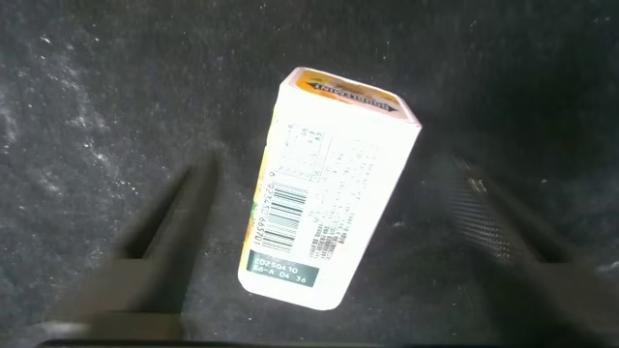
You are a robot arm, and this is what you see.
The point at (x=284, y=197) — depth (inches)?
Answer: About 3.9 inches.
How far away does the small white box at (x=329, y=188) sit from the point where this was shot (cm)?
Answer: About 9.6 centimeters.
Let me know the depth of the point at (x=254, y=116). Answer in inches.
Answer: About 5.0 inches.
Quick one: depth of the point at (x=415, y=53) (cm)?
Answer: About 11.3 centimeters.
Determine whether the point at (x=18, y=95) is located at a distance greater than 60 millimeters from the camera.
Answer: Yes.
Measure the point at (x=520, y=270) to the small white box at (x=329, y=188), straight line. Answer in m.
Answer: About 0.055 meters.
